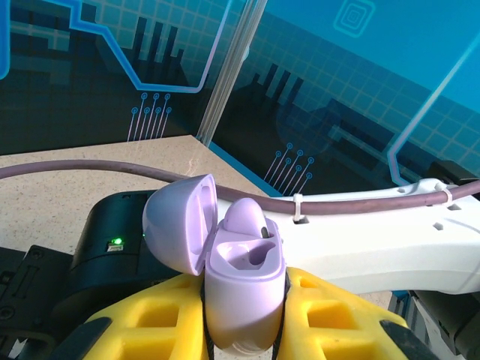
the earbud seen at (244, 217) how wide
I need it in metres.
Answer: 0.012 metres
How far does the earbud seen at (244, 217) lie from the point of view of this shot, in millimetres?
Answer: 87 millimetres
